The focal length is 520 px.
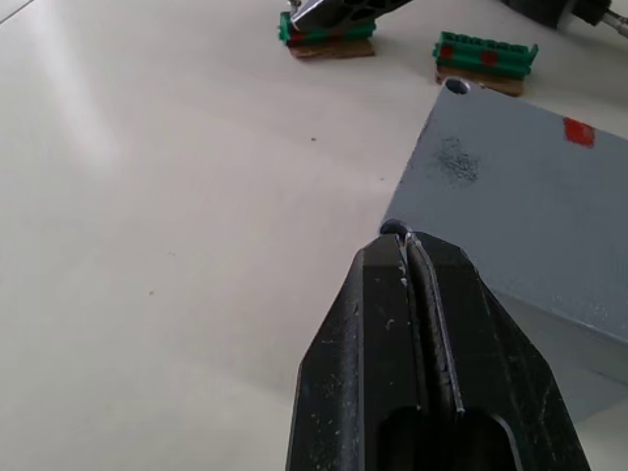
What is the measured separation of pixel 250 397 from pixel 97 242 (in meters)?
0.077

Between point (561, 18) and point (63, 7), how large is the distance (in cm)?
26.2

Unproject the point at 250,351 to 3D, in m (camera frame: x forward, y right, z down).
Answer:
(0.167, -0.020, 0.036)

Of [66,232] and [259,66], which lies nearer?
[66,232]

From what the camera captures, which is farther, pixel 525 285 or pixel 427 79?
pixel 427 79

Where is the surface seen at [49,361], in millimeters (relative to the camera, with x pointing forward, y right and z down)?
(161, -79, 37)

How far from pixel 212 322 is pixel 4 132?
0.120 m

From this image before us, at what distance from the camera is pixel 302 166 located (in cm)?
21.1

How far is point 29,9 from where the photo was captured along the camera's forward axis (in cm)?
25.6

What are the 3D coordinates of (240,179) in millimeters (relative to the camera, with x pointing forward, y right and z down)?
(205, -29, -22)

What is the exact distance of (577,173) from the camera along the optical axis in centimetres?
14.2

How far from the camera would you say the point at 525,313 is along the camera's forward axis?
0.119 m

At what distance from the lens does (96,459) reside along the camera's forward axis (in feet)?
0.484

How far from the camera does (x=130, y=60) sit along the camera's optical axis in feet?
0.785

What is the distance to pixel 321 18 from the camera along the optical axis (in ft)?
0.743

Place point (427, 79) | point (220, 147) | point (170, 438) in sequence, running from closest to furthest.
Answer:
point (170, 438) → point (220, 147) → point (427, 79)

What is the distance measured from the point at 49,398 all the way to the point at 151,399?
29mm

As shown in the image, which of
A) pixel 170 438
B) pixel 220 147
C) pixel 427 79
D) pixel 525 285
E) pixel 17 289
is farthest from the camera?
pixel 427 79

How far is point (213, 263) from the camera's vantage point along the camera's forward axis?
0.183 metres

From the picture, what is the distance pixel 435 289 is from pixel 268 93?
18.0cm

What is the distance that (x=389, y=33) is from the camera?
0.265 metres

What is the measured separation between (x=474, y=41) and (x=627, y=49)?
11.3cm
